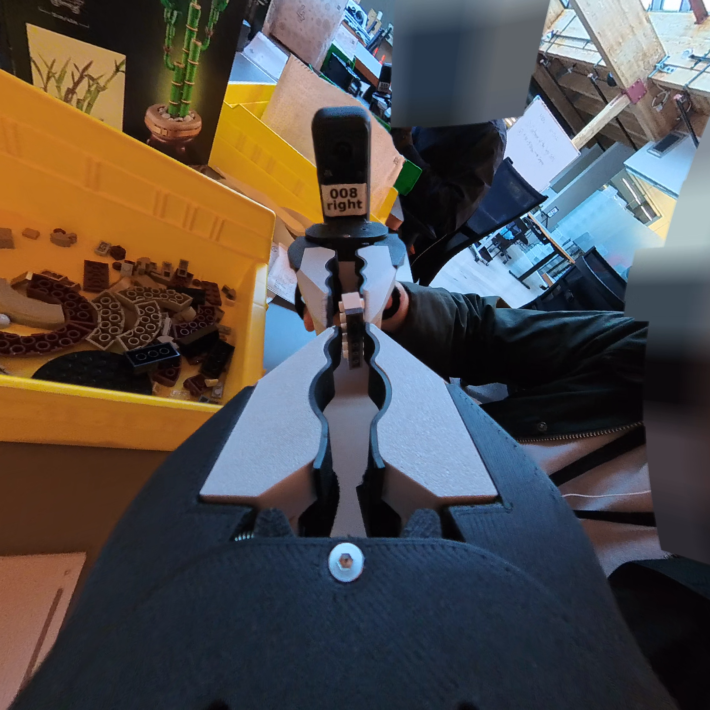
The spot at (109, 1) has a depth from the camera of 222 mm.
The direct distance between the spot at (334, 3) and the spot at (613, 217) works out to 5991 mm.
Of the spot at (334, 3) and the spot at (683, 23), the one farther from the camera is the spot at (683, 23).
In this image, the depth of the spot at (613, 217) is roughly 4999 mm.
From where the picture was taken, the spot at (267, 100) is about 514 mm away.
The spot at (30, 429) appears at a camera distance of 157 mm.
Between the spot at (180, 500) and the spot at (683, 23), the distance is 7802 mm.
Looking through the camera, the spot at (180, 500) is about 63 mm away.
